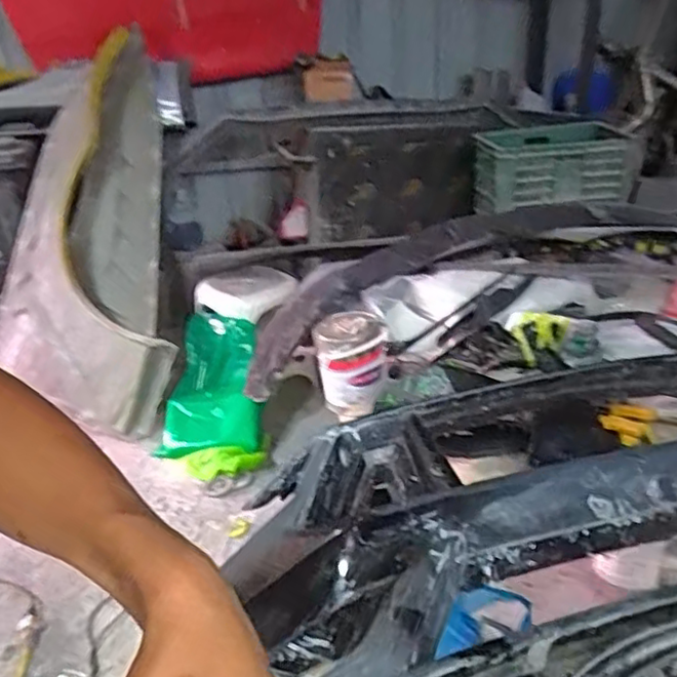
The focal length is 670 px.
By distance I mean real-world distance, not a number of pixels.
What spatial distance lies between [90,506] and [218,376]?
6.504ft

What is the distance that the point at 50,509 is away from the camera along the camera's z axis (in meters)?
0.349

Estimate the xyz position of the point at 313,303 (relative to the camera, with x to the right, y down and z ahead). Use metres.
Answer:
(-0.072, -0.101, 1.927)

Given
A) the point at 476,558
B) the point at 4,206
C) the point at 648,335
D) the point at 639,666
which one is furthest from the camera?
the point at 4,206

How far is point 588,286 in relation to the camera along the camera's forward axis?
6.865ft

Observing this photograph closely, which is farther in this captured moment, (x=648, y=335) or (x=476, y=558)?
(x=648, y=335)

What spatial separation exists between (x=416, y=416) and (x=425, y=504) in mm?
255

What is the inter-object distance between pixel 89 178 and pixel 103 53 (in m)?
0.496

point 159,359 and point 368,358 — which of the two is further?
point 159,359

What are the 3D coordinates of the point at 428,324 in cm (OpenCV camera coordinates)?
(26.7, -4.1, 199.0)

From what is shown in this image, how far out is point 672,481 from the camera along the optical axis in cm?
81.2

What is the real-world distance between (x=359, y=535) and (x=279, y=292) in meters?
1.697

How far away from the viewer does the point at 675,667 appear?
0.597 m

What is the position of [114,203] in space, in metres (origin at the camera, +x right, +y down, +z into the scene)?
(-0.839, -0.504, 2.546)

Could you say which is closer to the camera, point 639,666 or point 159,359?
point 639,666

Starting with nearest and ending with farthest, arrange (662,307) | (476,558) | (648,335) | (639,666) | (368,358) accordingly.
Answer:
(639,666), (476,558), (368,358), (648,335), (662,307)

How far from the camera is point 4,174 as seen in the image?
8.506 ft

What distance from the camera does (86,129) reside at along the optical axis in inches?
102.81

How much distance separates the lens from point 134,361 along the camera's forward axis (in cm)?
236.1

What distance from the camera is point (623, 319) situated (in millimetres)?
1914

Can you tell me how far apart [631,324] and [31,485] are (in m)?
1.806

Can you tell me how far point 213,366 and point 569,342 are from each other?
1.217m

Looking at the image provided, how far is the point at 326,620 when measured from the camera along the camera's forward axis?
0.757 metres
